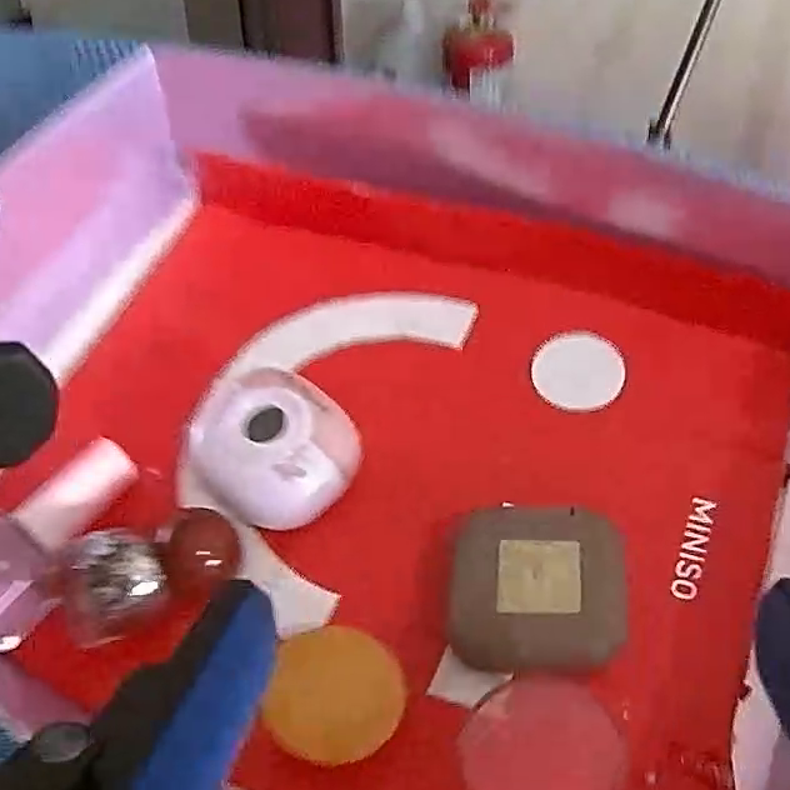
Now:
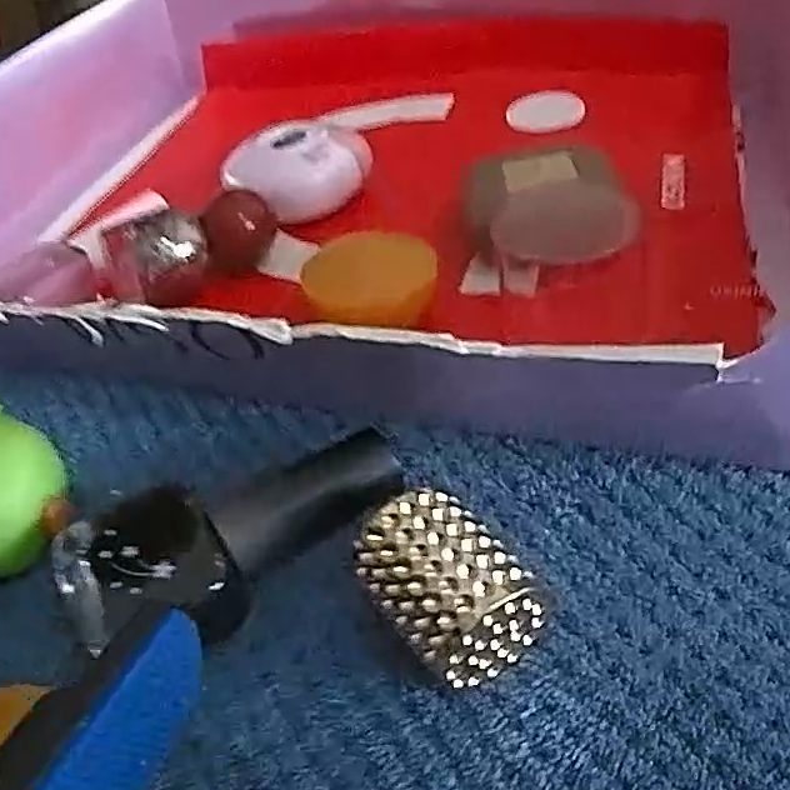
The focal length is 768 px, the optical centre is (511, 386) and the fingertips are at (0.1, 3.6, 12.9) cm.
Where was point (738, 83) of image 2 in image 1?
out of view
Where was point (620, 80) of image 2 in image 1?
[673, 331]
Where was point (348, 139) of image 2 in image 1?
[332, 437]
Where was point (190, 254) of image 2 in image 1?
[150, 591]
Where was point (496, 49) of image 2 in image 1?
[537, 252]
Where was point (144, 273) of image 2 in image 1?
[100, 615]
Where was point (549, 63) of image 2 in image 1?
[595, 287]
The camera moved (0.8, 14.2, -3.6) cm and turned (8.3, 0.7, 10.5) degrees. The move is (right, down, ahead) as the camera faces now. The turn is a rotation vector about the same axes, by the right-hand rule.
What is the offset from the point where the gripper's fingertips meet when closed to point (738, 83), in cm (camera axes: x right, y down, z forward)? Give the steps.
In image 1: out of view, so can't triangulate
Depth ~ 30.1 cm
Right of the camera ~ 9.7 cm
Down from the camera ~ -13.0 cm
From the fingertips = (right, down, depth) - fingertips = (9.7, -13.0, 30.1) - (0.1, 3.6, 12.9) = (9.6, -16.6, 17.2) cm
Between the fingers? no
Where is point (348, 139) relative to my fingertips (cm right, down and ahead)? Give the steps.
In image 1: (332, 437)
Lens distortion: small
Without the rotation = (332, 437) rotated by (-8.3, -0.7, -10.5) degrees = (341, 584)
Parallax in y = 584 - 139 = 445 px
Pixels from centre = 584 - 386 = 198 px
Depth = (focal length * move down - pixels from centre * move ahead) / parallax = (768 * 14.2 - 198 * (-3.6)) / 445 = (10905.6 - (-712.8)) / 445 = 11618.4 / 445 = 26.1 cm
Right of the camera ~ -5.9 cm
Down from the camera ~ -8.9 cm
From the fingertips = (right, down, depth) - fingertips = (-5.9, -8.9, 26.1) - (0.1, 3.6, 12.9) = (-6.0, -12.5, 13.2) cm
Between the fingers? no
